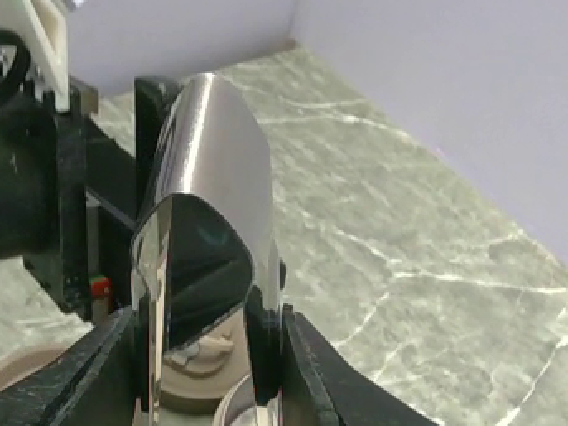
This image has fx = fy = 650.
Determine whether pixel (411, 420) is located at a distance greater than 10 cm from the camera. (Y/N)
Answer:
N
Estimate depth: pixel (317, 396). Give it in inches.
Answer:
About 4 in
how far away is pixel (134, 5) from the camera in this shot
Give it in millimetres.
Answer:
About 648 mm
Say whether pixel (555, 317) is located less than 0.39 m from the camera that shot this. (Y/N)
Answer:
N
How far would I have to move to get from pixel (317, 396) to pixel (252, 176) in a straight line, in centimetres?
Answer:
About 7 cm
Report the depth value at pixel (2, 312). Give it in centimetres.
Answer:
About 46 cm
